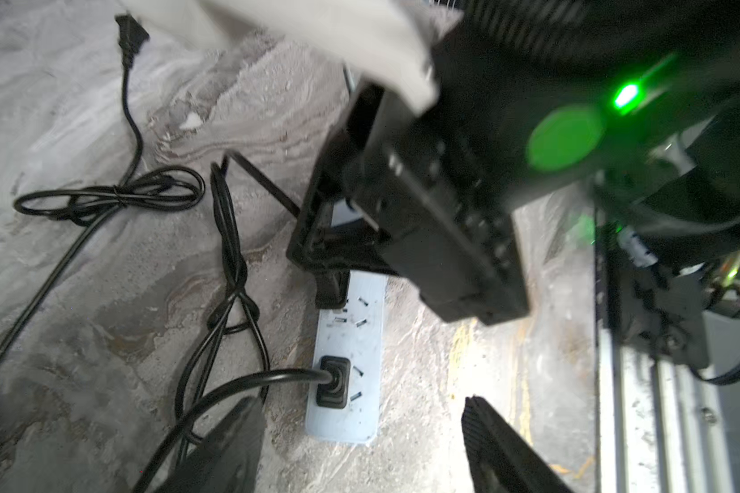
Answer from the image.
lateral correction for the power strip at (347, 424): Left.
end effector approach offset of the power strip at (347, 424): 5.3 cm.
Own-frame vertical gripper shift toward the power strip at (347, 424): Down.
